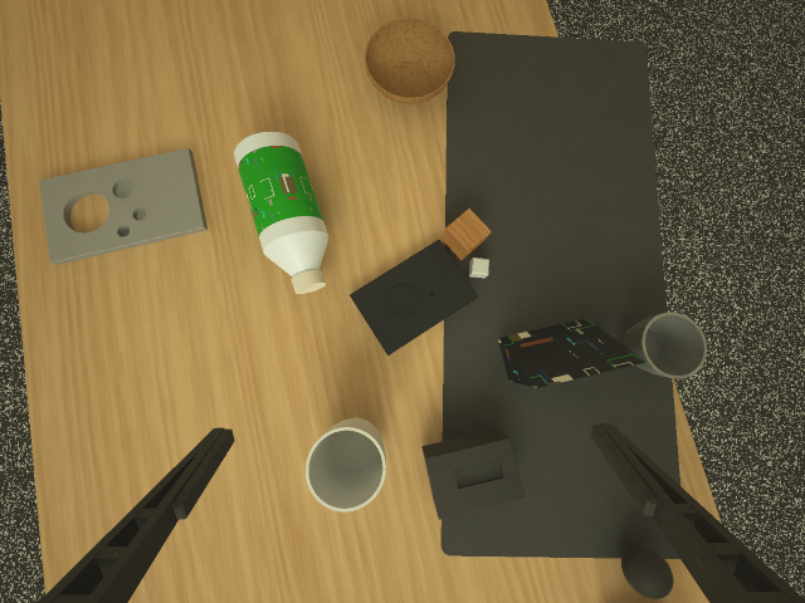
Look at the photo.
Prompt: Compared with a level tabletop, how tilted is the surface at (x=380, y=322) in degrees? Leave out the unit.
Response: 0

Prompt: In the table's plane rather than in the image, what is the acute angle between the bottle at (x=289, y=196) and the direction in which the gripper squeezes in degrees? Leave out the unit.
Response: 72

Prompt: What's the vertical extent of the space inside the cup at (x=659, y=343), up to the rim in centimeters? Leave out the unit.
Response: 4.3

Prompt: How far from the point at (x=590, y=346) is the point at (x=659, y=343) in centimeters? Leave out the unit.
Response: 10.2

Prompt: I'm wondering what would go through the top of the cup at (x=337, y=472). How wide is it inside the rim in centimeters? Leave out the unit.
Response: 5.8

